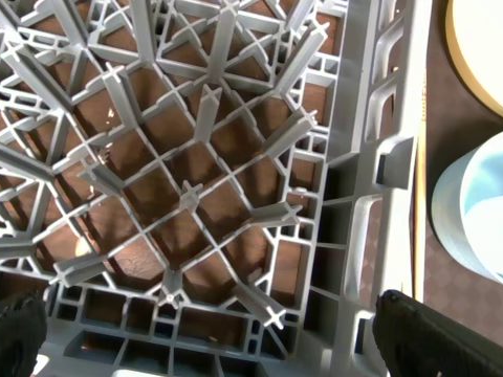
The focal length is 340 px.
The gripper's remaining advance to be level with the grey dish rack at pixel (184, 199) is 5.2 inches.
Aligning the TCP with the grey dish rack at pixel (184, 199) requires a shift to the left.
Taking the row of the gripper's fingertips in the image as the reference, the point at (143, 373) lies below it.
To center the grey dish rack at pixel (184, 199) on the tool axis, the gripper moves 0.6 inches left and 1.4 inches down.
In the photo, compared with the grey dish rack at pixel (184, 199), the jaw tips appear lower.
